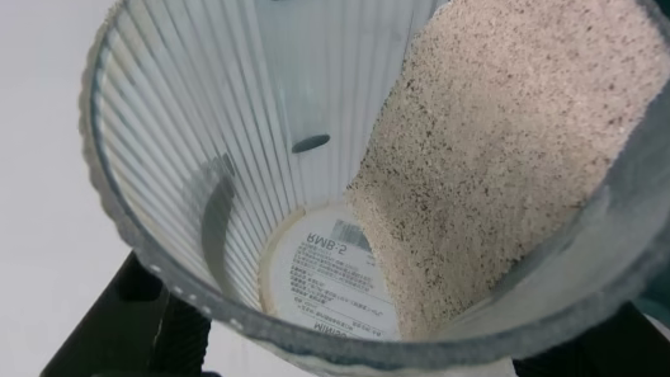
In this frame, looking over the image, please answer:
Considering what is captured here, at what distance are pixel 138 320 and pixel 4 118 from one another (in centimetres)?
42.9

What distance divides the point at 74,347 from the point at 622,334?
0.097m

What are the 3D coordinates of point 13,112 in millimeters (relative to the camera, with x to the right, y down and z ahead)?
(-312, -74, 379)

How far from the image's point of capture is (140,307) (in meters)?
0.074

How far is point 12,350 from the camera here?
0.414 meters

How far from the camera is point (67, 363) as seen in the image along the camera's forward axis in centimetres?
6.5

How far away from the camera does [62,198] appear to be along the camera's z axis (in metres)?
0.393

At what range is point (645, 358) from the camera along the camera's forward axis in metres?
0.072

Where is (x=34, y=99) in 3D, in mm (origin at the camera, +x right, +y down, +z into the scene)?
(-289, -86, 378)

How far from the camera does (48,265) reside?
1.320ft

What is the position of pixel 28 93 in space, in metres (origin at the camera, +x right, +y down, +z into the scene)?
(-0.295, -0.092, 0.377)

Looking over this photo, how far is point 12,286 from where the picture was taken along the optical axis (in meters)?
0.403

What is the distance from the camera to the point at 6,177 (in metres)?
0.387

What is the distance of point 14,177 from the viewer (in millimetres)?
387
